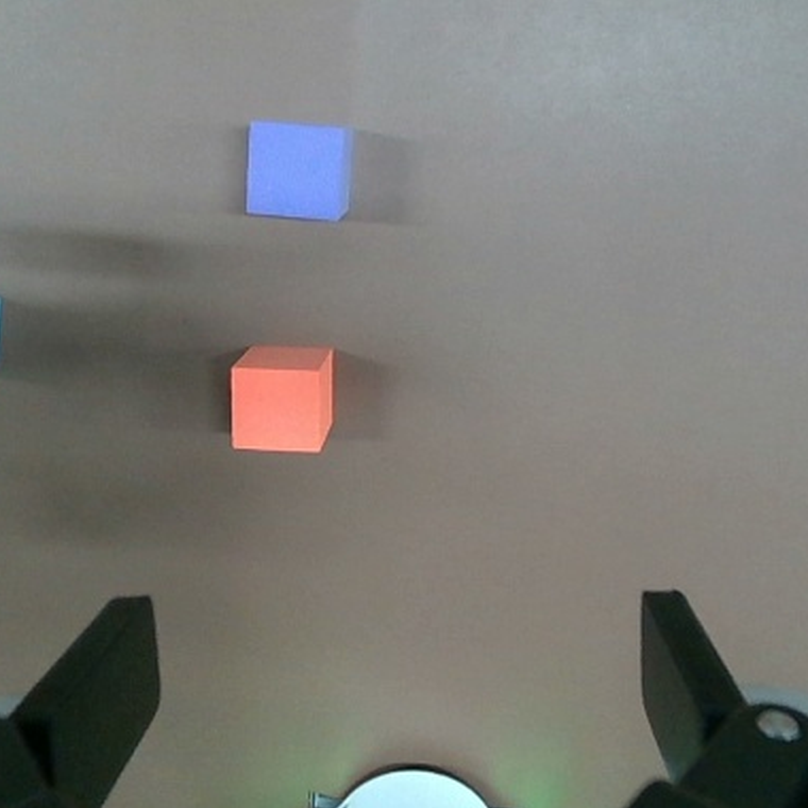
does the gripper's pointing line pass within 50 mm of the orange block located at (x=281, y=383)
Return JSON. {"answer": false}
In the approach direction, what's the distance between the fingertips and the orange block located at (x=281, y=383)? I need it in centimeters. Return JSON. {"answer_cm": 40.9}
